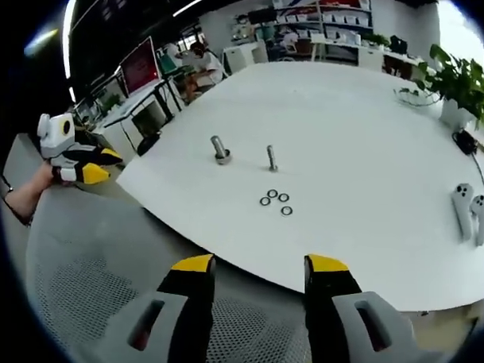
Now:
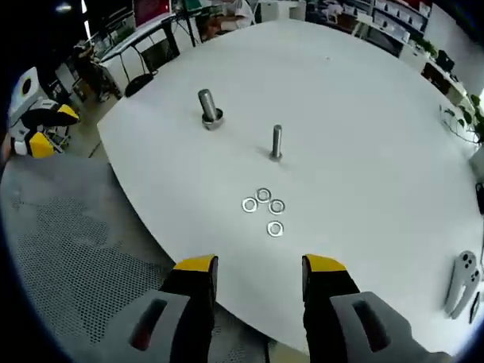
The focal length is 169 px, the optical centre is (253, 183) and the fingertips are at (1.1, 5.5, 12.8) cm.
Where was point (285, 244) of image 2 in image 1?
[296, 220]
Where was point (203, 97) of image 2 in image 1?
[214, 141]
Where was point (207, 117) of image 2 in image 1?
[219, 155]
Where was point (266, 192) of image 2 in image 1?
[274, 191]
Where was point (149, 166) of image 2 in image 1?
[182, 198]
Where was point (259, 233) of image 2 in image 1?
[275, 216]
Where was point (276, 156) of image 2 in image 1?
[273, 168]
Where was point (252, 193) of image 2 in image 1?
[264, 194]
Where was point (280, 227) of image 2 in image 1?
[289, 209]
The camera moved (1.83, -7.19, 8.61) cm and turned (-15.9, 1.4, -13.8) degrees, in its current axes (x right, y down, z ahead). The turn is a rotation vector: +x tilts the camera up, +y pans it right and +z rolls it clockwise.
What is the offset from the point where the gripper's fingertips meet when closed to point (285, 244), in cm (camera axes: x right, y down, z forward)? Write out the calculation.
Same point in image 1: (296, 220)
Lens distortion: small
With the camera's turn undone = (296, 220) rotated by (15.9, -1.4, 13.8) degrees = (286, 181)
Shift in y = 181 − 244 = -63 px
Pixels from centre = 181 − 183 = -2 px
Depth = (focal length × move down − pixels from centre × move ahead) / shift = (169 × (-7.19) − (-2) × 8.61) / (-63) = (-1215.11 − (-17.22)) / (-63) = -1197.89 / (-63) = 19.0 cm
Right of the camera ≈ 3.9 cm
Down from the camera ≈ 7.3 cm
Offset = (right, down, depth) − fingertips = (3.9, 7.3, 19.0) − (1.1, 5.5, 12.8) = (2.8, 1.8, 6.2) cm
Would the fingertips close on that exact spot? no
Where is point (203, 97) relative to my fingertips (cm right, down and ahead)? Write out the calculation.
Same point in image 1: (214, 141)
Lens distortion: too large to triangulate
Estimated depth ≈ 20.9 cm
Right of the camera ≈ -7.1 cm
Down from the camera ≈ -12.2 cm
Offset = (right, down, depth) − fingertips = (-7.1, -12.2, 20.9) − (1.1, 5.5, 12.8) = (-8.2, -17.7, 8.1) cm
Would the fingertips close on that exact spot? no
